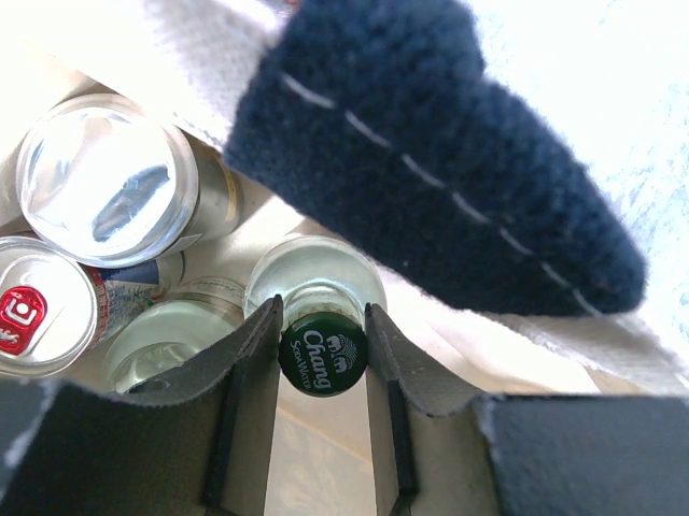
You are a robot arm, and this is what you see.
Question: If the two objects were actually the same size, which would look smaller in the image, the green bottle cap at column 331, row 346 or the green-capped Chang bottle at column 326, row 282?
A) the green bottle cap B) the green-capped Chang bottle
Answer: B) the green-capped Chang bottle

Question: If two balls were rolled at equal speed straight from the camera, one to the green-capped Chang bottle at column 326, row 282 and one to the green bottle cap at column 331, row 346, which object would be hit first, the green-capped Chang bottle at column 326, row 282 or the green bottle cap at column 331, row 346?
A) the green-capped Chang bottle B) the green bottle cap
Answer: B) the green bottle cap

